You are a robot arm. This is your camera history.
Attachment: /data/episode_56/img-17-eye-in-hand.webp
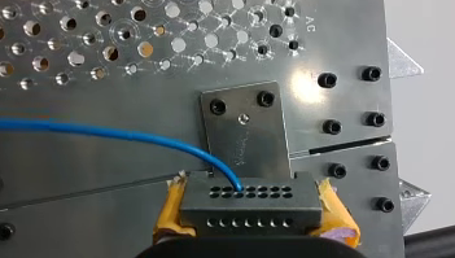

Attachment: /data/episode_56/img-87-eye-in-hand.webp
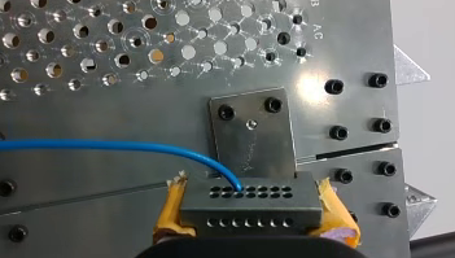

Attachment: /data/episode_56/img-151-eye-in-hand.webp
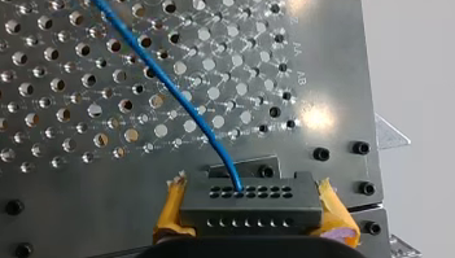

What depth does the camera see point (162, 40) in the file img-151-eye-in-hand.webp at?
26.5 cm.
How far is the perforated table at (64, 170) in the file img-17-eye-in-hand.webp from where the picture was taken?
24.1 cm.
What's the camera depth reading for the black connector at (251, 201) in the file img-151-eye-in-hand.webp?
11.1 cm.
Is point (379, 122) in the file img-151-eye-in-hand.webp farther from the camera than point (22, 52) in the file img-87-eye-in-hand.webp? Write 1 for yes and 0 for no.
1
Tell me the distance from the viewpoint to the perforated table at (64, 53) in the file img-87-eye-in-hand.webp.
23.8 cm.
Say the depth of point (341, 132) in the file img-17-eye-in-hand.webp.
25.5 cm.
